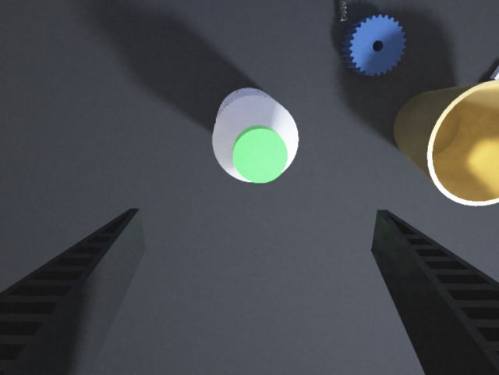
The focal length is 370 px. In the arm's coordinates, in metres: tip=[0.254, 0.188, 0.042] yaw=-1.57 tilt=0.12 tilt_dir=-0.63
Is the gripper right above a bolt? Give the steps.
Bolt: pixel (342, 10)
Spot straight below the gripper: (248, 176)
Gap right in the image ~ 0.083 m
Gap up in the image ~ 0.100 m
Image right, in the arm's axes = (cos(yaw), sin(yaw)) = (cos(-1.57), sin(-1.57)) = (0.001, -1.000)
Image up, in the arm's axes = (-sin(yaw), cos(yaw)) = (1.000, 0.001)
Move = gap right * image right + gap up * image up = 0.083 * (0.001, -1.000) + 0.100 * (1.000, 0.001) = (0.100, -0.083) m
Target = tip + move = (0.254, 0.188) + (0.100, -0.083) = (0.354, 0.105) m
Length of the move = sqrt(0.100**2 + (-0.083)**2) = 0.130 m
Lined up (within 0.02 m)? 0.130 >= 0.02, so no
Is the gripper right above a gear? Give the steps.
Gear: pixel (383, 45)
Spot straight below the gripper: (248, 176)
Gap right in the image ~ 0.114 m
Gap up in the image ~ 0.072 m
Image right, in the arm's axes = (cos(yaw), sin(yaw)) = (cos(-1.57), sin(-1.57)) = (0.001, -1.000)
Image up, in the arm's axes = (-sin(yaw), cos(yaw)) = (1.000, 0.001)
Move = gap right * image right + gap up * image up = 0.114 * (0.001, -1.000) + 0.072 * (1.000, 0.001) = (0.072, -0.114) m
Target = tip + move = (0.254, 0.188) + (0.072, -0.114) = (0.326, 0.074) m
Length of the move = sqrt(0.072**2 + (-0.114)**2) = 0.135 m
Lined up (within 0.02 m)? 0.135 >= 0.02, so no
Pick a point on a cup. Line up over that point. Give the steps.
Cup: pixel (454, 140)
Spot straight below the gripper: (248, 176)
Gap right in the image ~ 0.198 m
Gap up in the image ~ -0.008 m, after correcting for the viewing angle (in raw pixels, the point is above the landing spot)
Image right, in the arm's axes = (cos(yaw), sin(yaw)) = (cos(-1.57), sin(-1.57)) = (0.001, -1.000)
Image up, in the arm's axes = (-sin(yaw), cos(yaw)) = (1.000, 0.001)
Move = gap right * image right + gap up * image up = 0.198 * (0.001, -1.000) + (-0.008) * (1.000, 0.001) = (-0.008, -0.198) m
Target = tip + move = (0.254, 0.188) + (-0.008, -0.198) = (0.246, -0.010) m
Length of the move = sqrt((-0.008)**2 + (-0.198)**2) = 0.198 m
Already lined up (within 0.02 m)? 0.198 >= 0.02, so no
